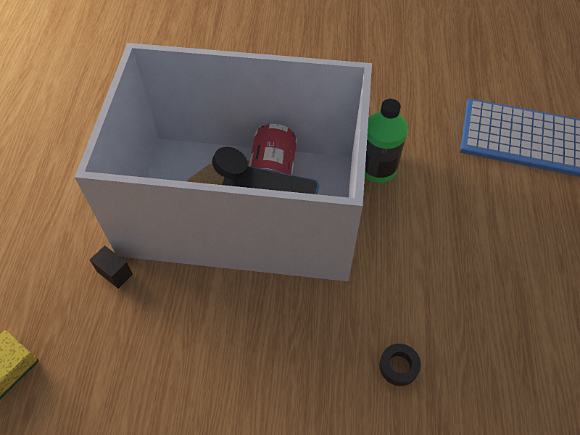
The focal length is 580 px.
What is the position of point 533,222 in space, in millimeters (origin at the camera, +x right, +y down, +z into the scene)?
(414, 8, 985)

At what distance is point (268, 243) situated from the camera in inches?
33.53

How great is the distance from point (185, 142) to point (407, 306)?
0.498m

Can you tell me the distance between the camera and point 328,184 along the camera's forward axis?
3.357ft

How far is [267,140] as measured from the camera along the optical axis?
3.152 feet

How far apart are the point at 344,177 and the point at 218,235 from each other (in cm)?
28.8

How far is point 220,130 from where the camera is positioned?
1036 mm

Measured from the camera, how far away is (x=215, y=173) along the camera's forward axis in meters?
1.010

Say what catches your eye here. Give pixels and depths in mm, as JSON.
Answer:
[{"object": "block", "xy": [111, 267], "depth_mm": 893}]

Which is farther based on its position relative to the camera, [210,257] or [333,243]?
[210,257]

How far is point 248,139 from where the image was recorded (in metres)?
1.049

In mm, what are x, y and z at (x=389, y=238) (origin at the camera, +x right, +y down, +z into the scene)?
(166, 36, 968)

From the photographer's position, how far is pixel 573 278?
92.9 cm

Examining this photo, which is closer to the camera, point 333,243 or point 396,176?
point 333,243

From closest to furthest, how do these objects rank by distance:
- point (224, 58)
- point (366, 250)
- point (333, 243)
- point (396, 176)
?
1. point (333, 243)
2. point (224, 58)
3. point (366, 250)
4. point (396, 176)

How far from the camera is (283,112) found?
976 mm

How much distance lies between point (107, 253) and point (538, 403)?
26.62 inches

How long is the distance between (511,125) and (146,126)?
66.6 cm
